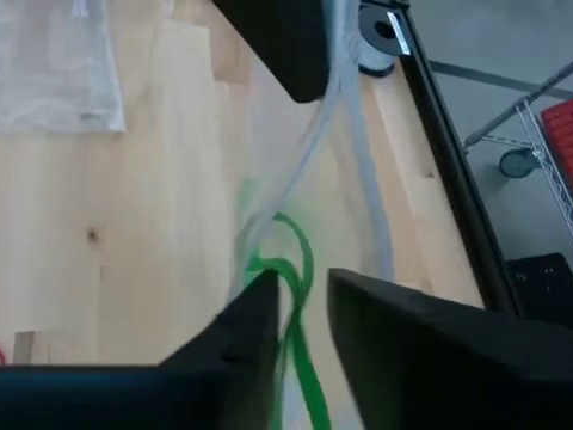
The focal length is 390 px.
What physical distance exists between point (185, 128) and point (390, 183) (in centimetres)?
19.4

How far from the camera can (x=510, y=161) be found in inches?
62.84

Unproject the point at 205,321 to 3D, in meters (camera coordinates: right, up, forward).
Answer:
(-0.053, -0.070, 0.252)

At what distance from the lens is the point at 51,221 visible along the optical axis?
9.42 inches

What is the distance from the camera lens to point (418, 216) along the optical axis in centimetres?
36.6

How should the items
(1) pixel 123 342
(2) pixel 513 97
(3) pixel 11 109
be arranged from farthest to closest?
1. (2) pixel 513 97
2. (3) pixel 11 109
3. (1) pixel 123 342

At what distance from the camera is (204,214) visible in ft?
0.930

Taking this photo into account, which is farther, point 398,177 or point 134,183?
point 398,177

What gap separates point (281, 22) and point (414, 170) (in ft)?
1.093

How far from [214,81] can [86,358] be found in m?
0.240

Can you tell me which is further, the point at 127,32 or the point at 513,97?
the point at 513,97

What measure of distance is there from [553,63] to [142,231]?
2733mm

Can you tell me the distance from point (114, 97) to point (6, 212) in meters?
0.116

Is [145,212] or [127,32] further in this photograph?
[127,32]

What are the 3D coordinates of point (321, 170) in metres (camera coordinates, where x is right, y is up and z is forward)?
(0.030, 0.040, 0.345)

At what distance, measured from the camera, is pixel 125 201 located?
0.264 m

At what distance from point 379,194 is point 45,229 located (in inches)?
10.55

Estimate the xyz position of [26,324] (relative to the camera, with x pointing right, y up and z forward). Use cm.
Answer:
(-14.9, -6.3, 21.2)

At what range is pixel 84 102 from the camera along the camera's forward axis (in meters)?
0.281

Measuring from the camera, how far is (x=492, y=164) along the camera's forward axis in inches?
63.62

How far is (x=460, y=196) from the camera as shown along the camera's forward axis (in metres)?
0.382

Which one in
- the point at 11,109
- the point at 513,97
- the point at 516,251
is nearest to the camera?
the point at 11,109

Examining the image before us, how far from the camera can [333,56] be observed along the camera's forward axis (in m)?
0.087
